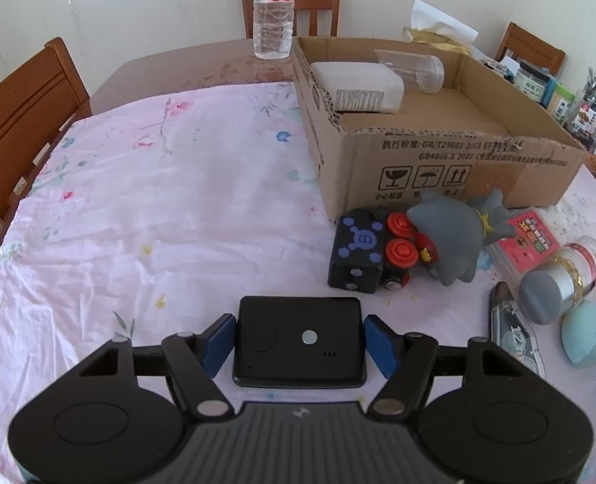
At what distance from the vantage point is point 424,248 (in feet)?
0.53

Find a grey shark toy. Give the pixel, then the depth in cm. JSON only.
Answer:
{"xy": [453, 236], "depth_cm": 15.4}

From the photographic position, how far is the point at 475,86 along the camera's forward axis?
31.7 cm

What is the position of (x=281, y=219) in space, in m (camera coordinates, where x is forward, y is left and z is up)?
(0.206, 0.012, 0.016)

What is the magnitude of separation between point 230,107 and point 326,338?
27.4cm

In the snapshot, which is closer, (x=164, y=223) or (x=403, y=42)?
(x=164, y=223)

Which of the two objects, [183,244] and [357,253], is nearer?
[357,253]

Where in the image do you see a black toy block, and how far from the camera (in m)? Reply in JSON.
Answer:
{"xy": [359, 252], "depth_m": 0.159}

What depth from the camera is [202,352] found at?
99mm

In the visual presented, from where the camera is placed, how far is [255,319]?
0.14 m

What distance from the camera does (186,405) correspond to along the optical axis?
60 mm

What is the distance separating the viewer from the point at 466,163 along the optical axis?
0.553 feet

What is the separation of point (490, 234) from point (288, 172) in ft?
0.52

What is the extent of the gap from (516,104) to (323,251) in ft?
0.97

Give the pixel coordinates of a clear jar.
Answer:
[421, 72]

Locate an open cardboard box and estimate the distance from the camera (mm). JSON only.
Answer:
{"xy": [445, 168], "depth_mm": 171}

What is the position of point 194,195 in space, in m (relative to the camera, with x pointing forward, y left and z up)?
(0.217, 0.079, 0.035)

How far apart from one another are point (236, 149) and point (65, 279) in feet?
0.59

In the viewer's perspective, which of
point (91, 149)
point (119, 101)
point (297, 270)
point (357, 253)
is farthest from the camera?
point (119, 101)

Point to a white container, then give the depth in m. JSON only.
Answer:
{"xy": [361, 86], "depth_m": 0.250}

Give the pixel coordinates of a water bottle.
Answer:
[274, 19]

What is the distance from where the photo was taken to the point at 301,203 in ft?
0.71

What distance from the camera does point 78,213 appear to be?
0.21m
